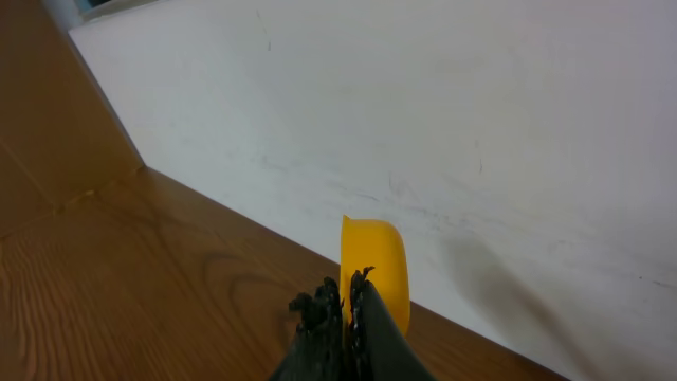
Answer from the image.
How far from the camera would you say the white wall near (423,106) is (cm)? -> 24.8 centimetres
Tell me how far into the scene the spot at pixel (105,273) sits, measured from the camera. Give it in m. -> 0.570 metres
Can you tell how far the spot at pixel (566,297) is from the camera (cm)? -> 25.4 centimetres
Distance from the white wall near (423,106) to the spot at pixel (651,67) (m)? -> 0.122 metres
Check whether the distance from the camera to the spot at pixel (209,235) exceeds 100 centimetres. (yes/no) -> no
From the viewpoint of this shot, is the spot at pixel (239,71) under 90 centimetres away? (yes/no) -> yes
